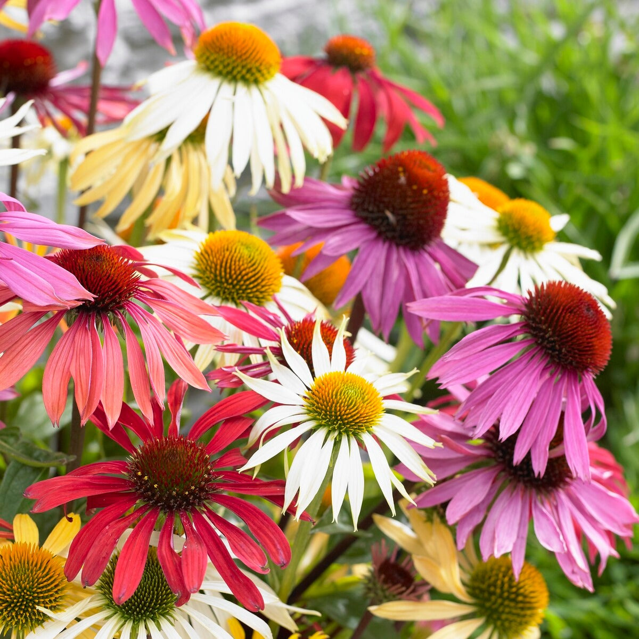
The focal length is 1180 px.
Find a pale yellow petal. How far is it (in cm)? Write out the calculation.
Position in the image: (421, 610)
Opposite edges: (370, 610), (475, 609)
Apparent size = √((475 - 370)² + (610 - 609)²) = 105 px
Physical size ≈ 3.9 cm
Distance = focal length · physical size / apparent size = 1180 · 3.9 / 105 = 43.8 cm
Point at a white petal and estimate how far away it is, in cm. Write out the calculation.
Position in the image: (277, 444)
Opposite edges: (239, 469), (315, 422)
Apparent size = √((315 - 239)² + (469 - 422)²) = 89 px
Physical size ≈ 2.9 cm
Distance = focal length · physical size / apparent size = 1180 · 2.9 / 89 = 38.4 cm
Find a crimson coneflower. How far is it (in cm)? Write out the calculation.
Position in the image: (172, 501)
Opposite edges: (25, 493), (281, 502)
Apparent size = √((281 - 25)² + (502 - 493)²) = 256 px
Physical size ≈ 8.3 cm
Distance = focal length · physical size / apparent size = 1180 · 8.3 / 256 = 38.3 cm
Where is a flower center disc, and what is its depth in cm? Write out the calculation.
Position in the image: (403, 198)
Opposite edges: (367, 167), (440, 230)
Apparent size = √((440 - 367)² + (230 - 167)²) = 96 px
Physical size ≈ 4.1 cm
Distance = focal length · physical size / apparent size = 1180 · 4.1 / 96 = 50.4 cm
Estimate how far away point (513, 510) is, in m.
0.437
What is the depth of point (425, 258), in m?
0.499
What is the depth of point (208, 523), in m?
0.380
